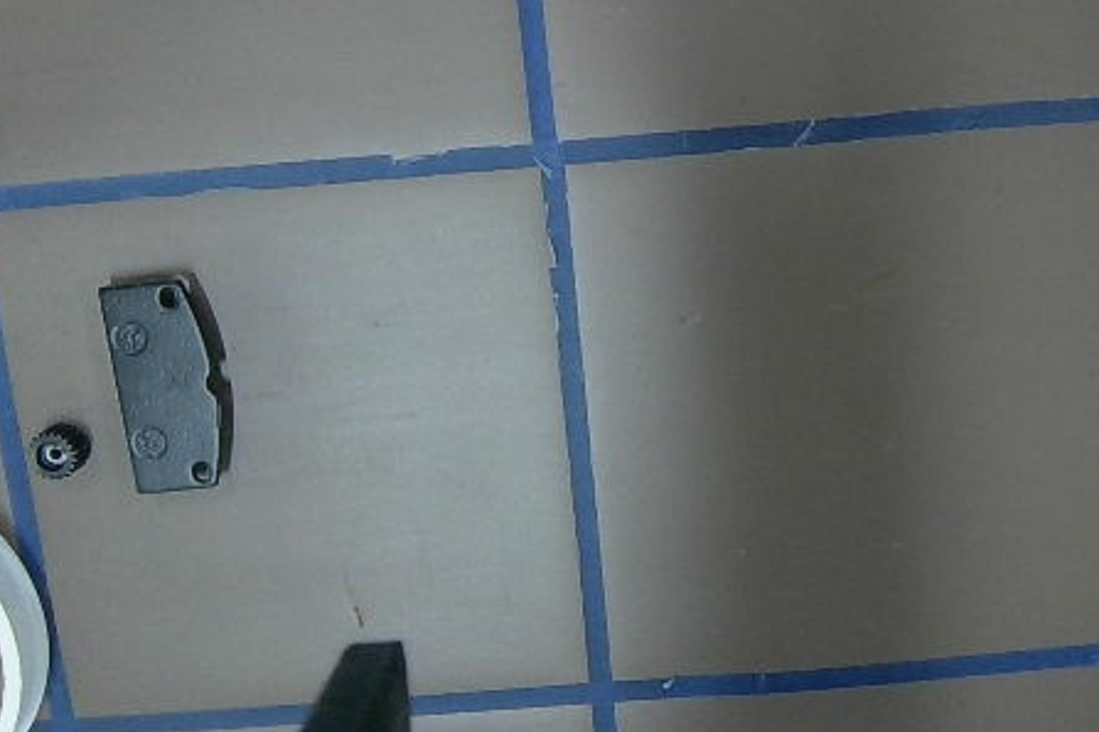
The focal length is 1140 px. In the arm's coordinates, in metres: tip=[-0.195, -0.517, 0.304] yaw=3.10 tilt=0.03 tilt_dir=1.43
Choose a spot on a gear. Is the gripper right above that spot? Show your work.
Gear: at (65, 445)
Where the gripper would land: (695, 287)
Error right in the picture ≈ -0.264 m
Error up in the picture ≈ -0.060 m
Picture right, in the arm's axes = (cos(yaw), sin(yaw)) = (cos(3.10), sin(3.10)) = (-0.999, 0.042)
Picture up, in the arm's axes = (-sin(yaw), cos(yaw)) = (-0.042, -0.999)
Move = error right · picture right + error up · picture up = -0.264 · (-0.999, 0.042) + (-0.060) · (-0.042, -0.999) = (0.266, 0.049) m
New position = tip + move = (-0.195, -0.517) + (0.266, 0.049) = (0.071, -0.468) m
Distance to move = √(0.266² + 0.049²) = 0.270 m
Lined up (within 0.02 m)? 0.270 ≥ 0.02, so no
